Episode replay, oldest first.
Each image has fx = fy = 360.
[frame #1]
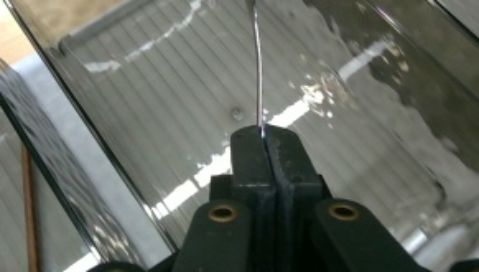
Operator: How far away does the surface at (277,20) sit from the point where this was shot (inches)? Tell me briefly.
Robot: The surface at (277,20) is at a depth of 10.7 in.
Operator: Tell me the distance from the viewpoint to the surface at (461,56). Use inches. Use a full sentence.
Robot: The range from the camera to the surface at (461,56) is 7.2 in.
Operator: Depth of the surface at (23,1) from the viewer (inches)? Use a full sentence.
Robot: Along the camera's viewing axis, the surface at (23,1) is 8.7 in out.
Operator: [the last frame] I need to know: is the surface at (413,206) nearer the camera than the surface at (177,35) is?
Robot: yes
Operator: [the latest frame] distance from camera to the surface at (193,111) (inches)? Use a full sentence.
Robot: Along the camera's viewing axis, the surface at (193,111) is 9.7 in out.
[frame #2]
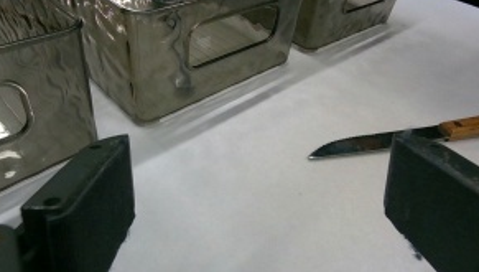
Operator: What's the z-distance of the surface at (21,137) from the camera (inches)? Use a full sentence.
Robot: The range from the camera to the surface at (21,137) is 6.6 in.
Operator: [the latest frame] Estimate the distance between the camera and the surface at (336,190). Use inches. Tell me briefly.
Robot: The surface at (336,190) is at a depth of 8.2 in.
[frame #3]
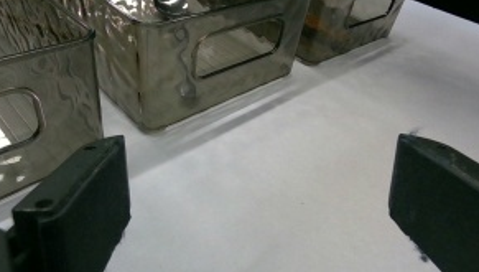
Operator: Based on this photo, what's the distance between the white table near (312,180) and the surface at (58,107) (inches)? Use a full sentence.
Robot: The distance of the white table near (312,180) from the surface at (58,107) is about 5.8 in.
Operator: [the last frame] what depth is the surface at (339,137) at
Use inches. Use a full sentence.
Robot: Along the camera's viewing axis, the surface at (339,137) is 10.2 in out.
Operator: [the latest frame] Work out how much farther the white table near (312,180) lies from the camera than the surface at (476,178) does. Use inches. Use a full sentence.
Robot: The depth gap between the surface at (476,178) and the farther white table near (312,180) is 5.9 in.
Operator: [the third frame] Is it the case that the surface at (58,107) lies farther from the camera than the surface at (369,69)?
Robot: no
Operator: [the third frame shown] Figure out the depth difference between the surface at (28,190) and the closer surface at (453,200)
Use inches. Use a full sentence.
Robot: From the viewpoint, the surface at (28,190) is farther than the surface at (453,200) by approximately 4.3 in.
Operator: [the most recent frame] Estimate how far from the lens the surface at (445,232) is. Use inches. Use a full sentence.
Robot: The distance from the camera to the surface at (445,232) is 3.1 in.
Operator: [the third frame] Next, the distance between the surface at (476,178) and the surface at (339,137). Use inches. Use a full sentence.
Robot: The direct distance between the surface at (476,178) and the surface at (339,137) works out to 7.4 in.
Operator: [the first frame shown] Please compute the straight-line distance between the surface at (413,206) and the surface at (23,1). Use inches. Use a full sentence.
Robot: Measured in 3D, the distance from the surface at (413,206) to the surface at (23,1) is 11.0 in.
